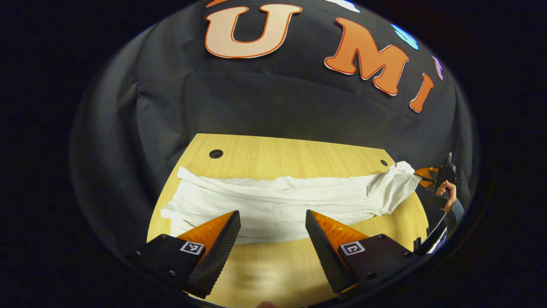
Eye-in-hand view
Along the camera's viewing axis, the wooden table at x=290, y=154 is 0.55 m out.
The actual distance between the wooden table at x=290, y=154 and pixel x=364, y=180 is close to 0.32 m.
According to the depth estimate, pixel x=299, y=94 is 0.44 m from the camera.
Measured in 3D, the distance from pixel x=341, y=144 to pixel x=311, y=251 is 0.58 m.
